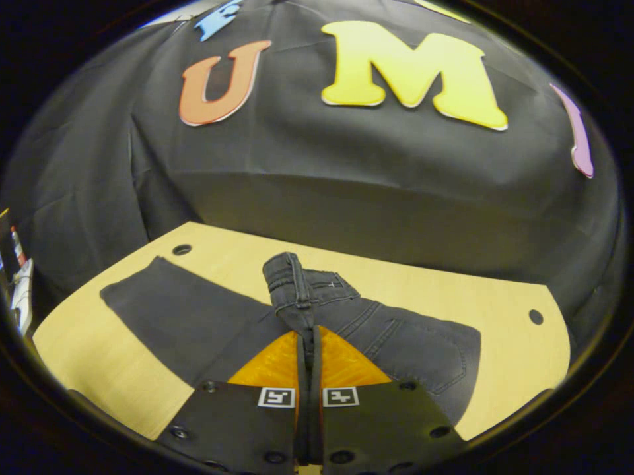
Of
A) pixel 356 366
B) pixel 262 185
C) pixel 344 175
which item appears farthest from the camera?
pixel 262 185

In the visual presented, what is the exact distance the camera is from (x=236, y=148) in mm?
480

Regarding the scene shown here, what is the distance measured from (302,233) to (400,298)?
0.31m

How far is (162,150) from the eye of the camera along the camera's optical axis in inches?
19.00

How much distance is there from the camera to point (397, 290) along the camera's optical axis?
1.429ft

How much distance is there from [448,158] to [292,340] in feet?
1.45

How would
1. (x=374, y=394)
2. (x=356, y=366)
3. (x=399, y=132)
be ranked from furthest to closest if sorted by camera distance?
(x=399, y=132) → (x=356, y=366) → (x=374, y=394)

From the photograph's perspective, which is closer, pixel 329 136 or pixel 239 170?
pixel 329 136

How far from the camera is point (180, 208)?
2.026 feet

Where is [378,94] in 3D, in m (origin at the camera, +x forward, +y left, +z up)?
(0.307, -0.123, 0.315)

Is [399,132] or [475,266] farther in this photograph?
[475,266]

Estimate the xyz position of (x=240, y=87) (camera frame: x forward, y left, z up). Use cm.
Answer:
(38.9, 19.2, 44.4)

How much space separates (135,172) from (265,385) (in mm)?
833

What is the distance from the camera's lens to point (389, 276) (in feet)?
1.57

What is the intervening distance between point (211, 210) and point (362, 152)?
481 mm

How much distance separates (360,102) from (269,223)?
0.41m

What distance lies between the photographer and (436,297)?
41.0 centimetres

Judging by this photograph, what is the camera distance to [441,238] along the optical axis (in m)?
0.45

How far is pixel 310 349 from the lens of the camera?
0.347ft

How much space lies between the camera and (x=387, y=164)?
389mm

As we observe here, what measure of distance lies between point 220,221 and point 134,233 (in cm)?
45.2

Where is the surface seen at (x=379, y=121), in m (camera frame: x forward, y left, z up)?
(0.342, -0.123, 0.257)

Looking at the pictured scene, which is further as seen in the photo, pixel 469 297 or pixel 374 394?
pixel 469 297
